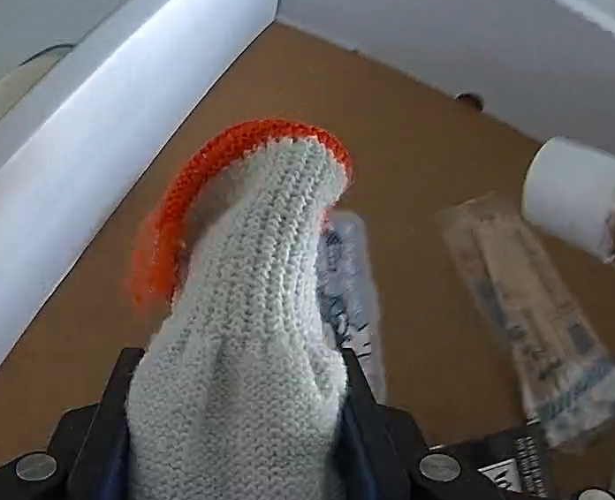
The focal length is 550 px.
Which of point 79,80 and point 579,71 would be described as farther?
point 579,71

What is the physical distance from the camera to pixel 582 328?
272 mm

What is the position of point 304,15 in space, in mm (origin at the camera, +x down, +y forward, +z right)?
(-157, 346, 1)

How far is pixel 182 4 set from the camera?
0.733 feet

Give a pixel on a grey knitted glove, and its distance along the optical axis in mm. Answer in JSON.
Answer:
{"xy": [245, 392], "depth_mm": 93}

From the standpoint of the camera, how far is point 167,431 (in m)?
0.088

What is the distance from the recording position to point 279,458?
0.284 feet

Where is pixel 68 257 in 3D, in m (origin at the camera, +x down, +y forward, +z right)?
(0.004, 0.234, -0.109)

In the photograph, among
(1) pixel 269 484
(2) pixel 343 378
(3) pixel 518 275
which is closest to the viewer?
(1) pixel 269 484

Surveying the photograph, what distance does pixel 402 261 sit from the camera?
280mm

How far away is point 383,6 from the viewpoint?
32.2 cm

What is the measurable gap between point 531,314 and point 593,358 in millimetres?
43

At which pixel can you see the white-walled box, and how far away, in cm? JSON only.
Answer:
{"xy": [103, 109], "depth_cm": 20.6}

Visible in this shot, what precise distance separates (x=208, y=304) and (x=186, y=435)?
28 millimetres

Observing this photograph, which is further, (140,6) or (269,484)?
(140,6)

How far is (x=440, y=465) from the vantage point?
83 mm

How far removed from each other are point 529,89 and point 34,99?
0.955ft

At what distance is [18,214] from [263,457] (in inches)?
5.65

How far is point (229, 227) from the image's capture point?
0.116 m
